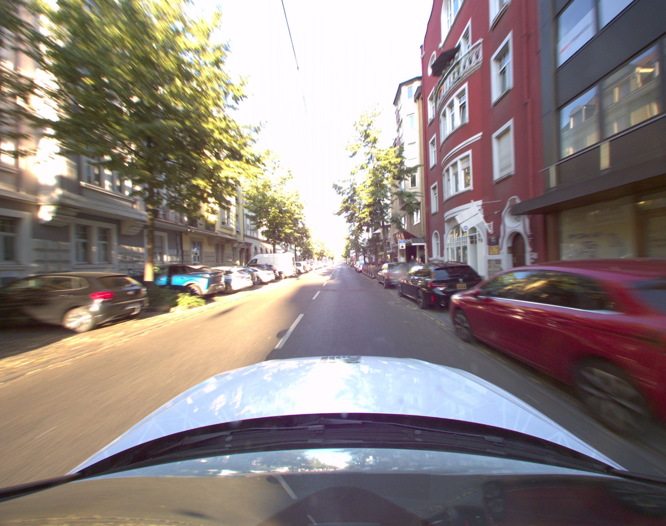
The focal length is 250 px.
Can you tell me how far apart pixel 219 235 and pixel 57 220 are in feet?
42.6

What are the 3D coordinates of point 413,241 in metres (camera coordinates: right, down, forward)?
(6.55, -1.74, 21.67)

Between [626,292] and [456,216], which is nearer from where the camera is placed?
[626,292]

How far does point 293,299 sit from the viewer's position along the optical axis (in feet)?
35.2

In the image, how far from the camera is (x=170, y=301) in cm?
923

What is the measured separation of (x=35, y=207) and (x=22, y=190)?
2.23 feet

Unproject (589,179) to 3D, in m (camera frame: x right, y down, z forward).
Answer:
(6.20, -2.00, 6.15)

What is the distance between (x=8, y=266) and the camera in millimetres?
9188

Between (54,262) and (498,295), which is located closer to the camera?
(498,295)

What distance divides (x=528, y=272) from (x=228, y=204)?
1177 cm

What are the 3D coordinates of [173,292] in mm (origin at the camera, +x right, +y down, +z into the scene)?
(-6604, 1239, 10027)

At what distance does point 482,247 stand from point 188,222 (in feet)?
66.0

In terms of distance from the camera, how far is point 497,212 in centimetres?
1145

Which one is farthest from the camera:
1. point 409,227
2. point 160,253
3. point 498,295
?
point 409,227

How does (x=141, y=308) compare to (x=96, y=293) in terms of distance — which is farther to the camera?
(x=141, y=308)

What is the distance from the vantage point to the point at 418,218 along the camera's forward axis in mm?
23965

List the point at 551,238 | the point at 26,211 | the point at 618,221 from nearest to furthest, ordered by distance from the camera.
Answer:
the point at 618,221, the point at 551,238, the point at 26,211

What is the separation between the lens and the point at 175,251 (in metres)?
18.5

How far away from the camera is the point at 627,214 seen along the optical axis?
6.56 m

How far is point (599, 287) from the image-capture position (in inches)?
94.2

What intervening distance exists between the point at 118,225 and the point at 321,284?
40.4 feet

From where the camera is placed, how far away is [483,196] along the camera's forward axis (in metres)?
12.8

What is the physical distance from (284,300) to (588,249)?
10674 mm
